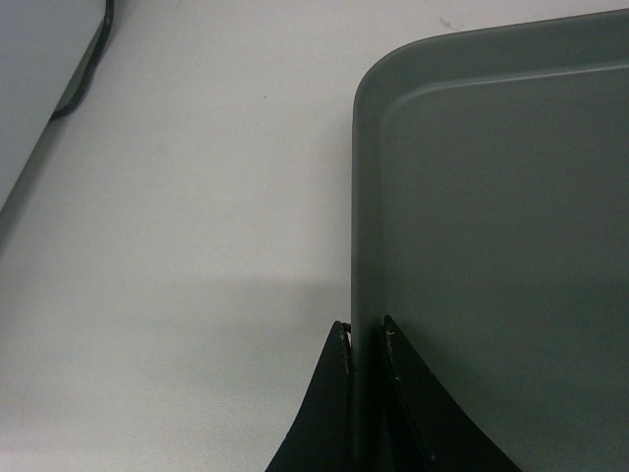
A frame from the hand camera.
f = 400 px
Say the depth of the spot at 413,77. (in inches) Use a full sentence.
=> The estimated depth of the spot at 413,77 from the camera is 5.8 inches.
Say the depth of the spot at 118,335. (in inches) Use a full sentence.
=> The estimated depth of the spot at 118,335 from the camera is 5.8 inches.
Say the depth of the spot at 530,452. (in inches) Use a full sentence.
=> The estimated depth of the spot at 530,452 from the camera is 3.4 inches.
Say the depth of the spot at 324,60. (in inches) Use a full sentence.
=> The estimated depth of the spot at 324,60 from the camera is 8.0 inches.
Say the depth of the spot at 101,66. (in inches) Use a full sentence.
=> The estimated depth of the spot at 101,66 from the camera is 9.7 inches.
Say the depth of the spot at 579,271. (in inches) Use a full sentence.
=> The estimated depth of the spot at 579,271 from the camera is 4.2 inches.
